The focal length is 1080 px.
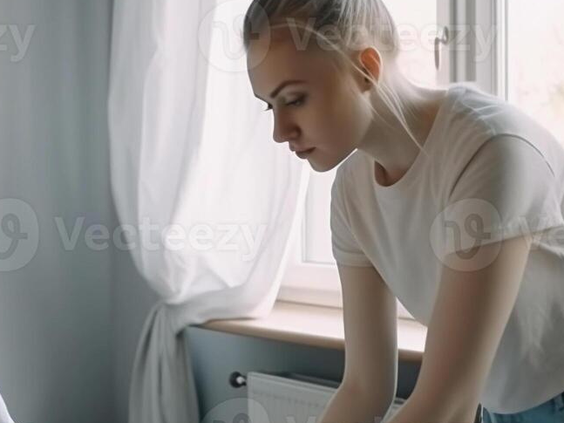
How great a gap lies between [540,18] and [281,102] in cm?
109

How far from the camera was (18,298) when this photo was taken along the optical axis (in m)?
2.89

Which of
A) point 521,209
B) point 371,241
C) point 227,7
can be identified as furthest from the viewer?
point 227,7

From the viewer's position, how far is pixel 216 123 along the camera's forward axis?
2646 millimetres

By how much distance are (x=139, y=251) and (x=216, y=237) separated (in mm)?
248

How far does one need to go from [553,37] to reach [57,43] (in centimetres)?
143

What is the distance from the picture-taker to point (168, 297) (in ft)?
8.84

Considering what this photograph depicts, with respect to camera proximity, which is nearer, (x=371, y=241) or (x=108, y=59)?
(x=371, y=241)

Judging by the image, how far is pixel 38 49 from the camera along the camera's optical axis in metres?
2.95

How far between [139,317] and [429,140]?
1869mm

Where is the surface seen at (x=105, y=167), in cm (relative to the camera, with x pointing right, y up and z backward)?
(-49, 12, -303)

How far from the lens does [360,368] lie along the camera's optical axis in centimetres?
133

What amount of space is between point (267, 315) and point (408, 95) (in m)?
1.40

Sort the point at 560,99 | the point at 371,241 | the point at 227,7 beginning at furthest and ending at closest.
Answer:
the point at 227,7, the point at 560,99, the point at 371,241

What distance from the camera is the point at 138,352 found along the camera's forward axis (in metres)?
2.77

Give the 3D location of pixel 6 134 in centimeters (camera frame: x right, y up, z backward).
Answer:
(-73, 20, -289)

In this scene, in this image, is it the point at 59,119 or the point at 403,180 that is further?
the point at 59,119

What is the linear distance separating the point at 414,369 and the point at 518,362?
90 centimetres

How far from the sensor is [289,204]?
250 centimetres

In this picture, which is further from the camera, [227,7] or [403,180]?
[227,7]

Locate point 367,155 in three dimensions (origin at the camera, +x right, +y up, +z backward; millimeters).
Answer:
(105, 68, -1324)

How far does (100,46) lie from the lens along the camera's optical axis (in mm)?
3037

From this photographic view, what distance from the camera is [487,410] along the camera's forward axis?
131 cm
